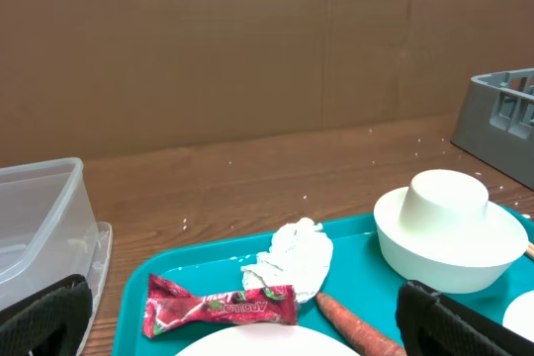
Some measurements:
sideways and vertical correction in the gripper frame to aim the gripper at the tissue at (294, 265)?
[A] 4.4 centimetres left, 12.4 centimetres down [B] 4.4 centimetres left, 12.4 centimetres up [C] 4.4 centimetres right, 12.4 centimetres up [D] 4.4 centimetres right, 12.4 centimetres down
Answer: D
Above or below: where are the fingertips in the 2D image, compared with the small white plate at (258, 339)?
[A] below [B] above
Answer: B
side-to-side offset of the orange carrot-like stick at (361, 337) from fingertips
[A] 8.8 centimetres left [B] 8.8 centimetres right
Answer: B
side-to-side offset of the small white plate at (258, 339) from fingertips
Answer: 1.1 centimetres right
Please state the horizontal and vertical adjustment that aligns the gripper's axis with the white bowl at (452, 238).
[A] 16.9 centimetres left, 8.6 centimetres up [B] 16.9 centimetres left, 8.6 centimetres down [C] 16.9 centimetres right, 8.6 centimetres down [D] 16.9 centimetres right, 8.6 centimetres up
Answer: C
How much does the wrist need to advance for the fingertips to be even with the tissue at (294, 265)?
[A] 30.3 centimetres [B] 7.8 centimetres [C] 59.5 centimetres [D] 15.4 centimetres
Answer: D
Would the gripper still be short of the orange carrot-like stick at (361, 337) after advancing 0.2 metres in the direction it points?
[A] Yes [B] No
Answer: B
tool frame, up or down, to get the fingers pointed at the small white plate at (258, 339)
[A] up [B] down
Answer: B
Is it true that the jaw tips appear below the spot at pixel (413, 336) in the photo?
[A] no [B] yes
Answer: A
